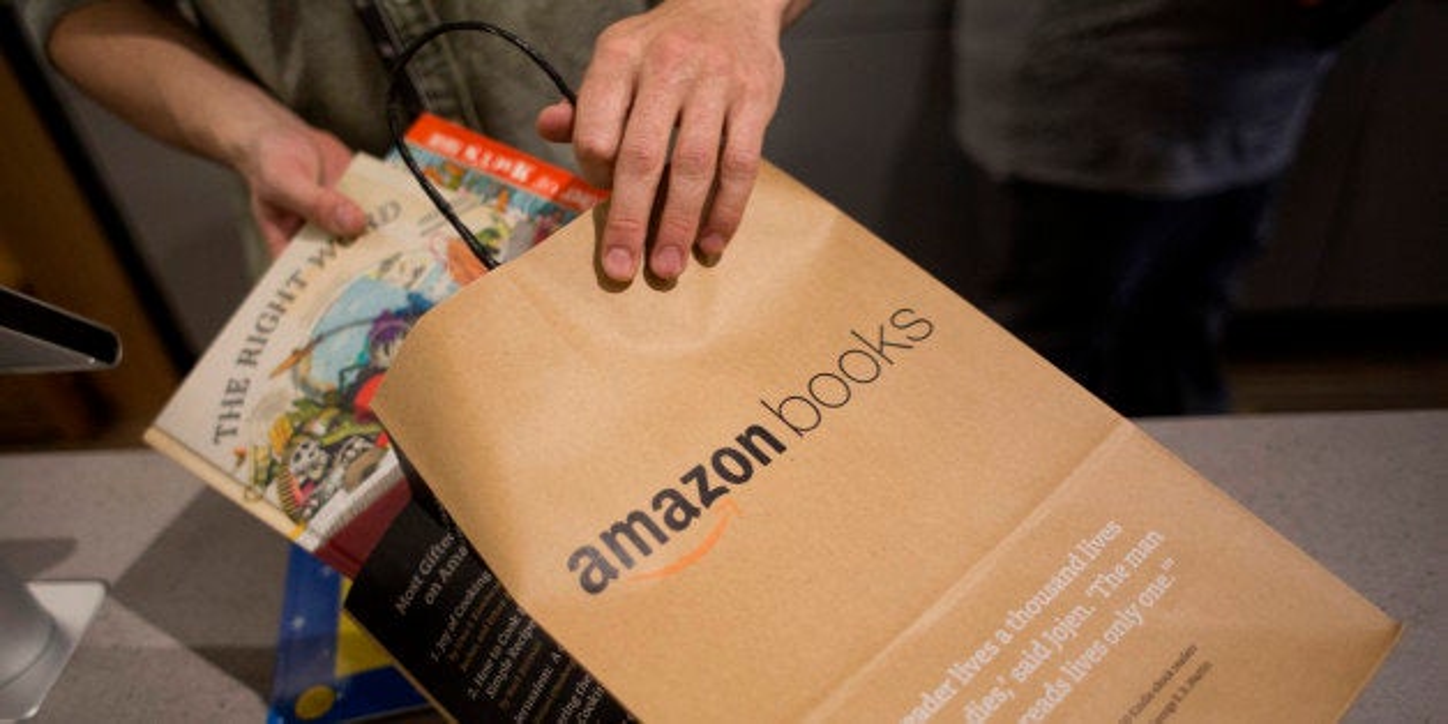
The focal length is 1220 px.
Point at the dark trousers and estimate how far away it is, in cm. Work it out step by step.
Position in the image: (1128, 289)
Opposite edges: (1006, 259), (1227, 312)
Apparent size = √((1227 − 1006)² + (312 − 259)²) = 227 px
Physical size ≈ 17.3 cm
Distance from the camera = focal length × physical size ÷ apparent size = 1220 × 17.3 ÷ 227 = 93.0 cm
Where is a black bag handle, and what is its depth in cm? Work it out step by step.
Position in the image: (402, 116)
Opposite edges: (443, 217), (469, 21)
Apparent size = √((469 − 443)² + (217 − 21)²) = 198 px
Physical size ≈ 11.0 cm
Distance from the camera = focal length × physical size ÷ apparent size = 1220 × 11.0 ÷ 198 = 67.8 cm
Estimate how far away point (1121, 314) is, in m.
0.940
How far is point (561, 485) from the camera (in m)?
0.431
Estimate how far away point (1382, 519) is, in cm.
58.3
